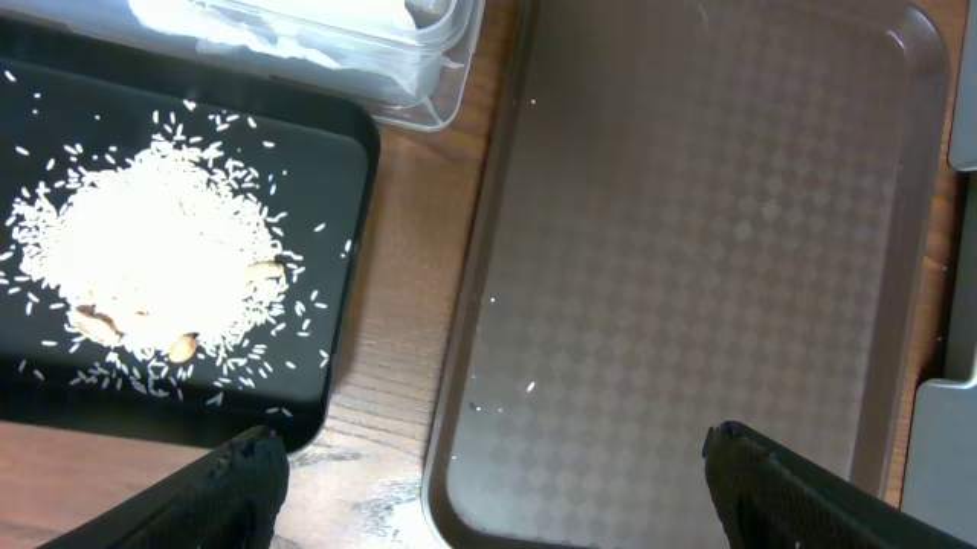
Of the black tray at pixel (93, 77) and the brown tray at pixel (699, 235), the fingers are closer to the brown tray.
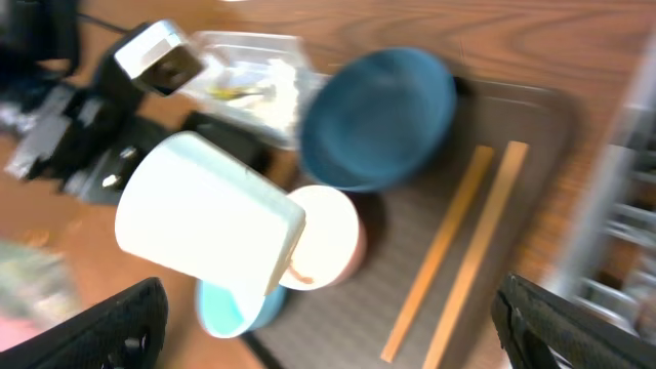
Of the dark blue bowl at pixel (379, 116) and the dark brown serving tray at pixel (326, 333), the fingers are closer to the dark brown serving tray.
